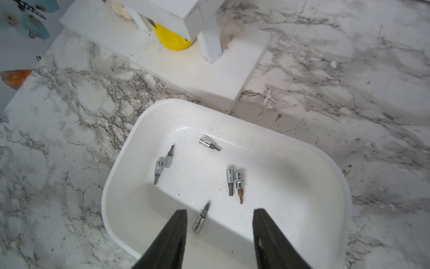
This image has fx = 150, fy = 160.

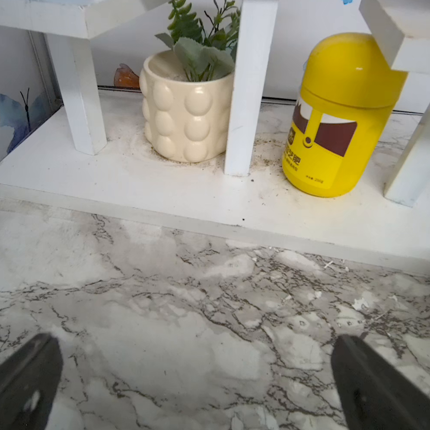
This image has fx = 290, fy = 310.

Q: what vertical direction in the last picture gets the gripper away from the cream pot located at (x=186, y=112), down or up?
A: down
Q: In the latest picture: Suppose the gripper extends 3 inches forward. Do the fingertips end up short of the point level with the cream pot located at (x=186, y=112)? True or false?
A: true
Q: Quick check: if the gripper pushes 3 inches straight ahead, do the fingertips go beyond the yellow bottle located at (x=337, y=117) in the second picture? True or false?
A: false
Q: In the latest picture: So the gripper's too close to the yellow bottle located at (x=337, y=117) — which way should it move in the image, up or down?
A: down
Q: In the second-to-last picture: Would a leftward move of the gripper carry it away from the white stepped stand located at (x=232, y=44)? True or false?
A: true
